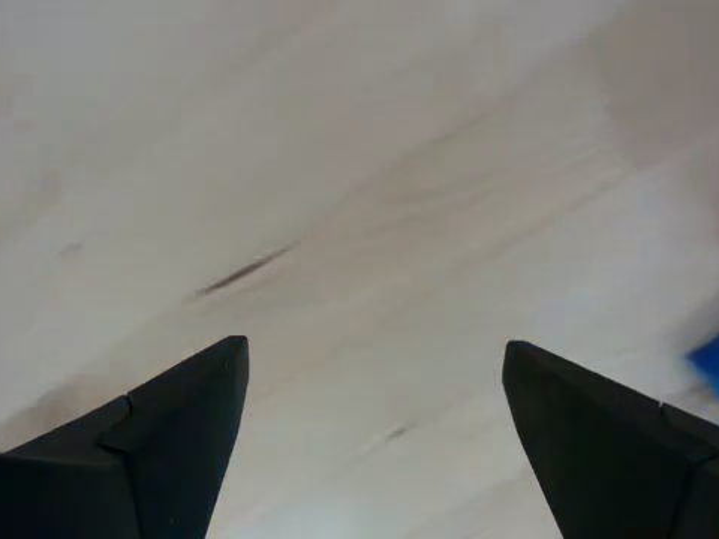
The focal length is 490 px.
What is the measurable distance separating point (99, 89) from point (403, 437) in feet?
0.52

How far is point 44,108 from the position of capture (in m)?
0.13

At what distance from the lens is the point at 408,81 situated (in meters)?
0.14

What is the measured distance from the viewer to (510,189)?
157mm

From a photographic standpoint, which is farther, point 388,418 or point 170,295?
point 388,418

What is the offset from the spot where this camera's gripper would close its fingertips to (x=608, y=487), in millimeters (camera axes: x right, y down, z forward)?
(34, 12, -36)

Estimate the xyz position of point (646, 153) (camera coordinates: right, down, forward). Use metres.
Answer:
(0.090, -0.037, 0.158)

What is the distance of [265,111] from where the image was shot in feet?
0.45

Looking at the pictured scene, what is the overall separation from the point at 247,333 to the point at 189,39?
0.09m

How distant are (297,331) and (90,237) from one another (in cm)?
7.2

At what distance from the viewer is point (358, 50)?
0.444 ft

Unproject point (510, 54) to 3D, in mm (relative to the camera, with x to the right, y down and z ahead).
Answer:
(43, -61, 141)

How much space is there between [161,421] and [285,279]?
95 mm

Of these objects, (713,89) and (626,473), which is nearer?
(626,473)

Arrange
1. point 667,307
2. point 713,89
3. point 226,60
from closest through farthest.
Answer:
point 226,60
point 713,89
point 667,307

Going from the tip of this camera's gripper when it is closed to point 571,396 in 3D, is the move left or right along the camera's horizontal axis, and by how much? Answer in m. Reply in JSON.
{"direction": "right", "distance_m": 0.032}

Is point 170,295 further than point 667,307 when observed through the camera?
No

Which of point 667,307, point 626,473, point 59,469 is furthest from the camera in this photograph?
point 667,307

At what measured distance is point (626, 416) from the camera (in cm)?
7.1

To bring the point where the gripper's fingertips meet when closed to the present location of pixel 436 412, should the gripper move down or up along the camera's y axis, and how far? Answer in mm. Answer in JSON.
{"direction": "down", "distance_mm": 35}

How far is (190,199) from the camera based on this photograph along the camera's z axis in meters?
0.14

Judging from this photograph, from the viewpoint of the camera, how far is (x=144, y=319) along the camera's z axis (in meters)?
0.16

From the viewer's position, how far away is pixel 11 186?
0.14 m

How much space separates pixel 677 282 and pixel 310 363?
0.438 ft

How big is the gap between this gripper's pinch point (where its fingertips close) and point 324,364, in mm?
66

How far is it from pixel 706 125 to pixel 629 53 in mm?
36

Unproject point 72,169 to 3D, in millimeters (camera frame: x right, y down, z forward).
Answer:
(-84, -29, 137)
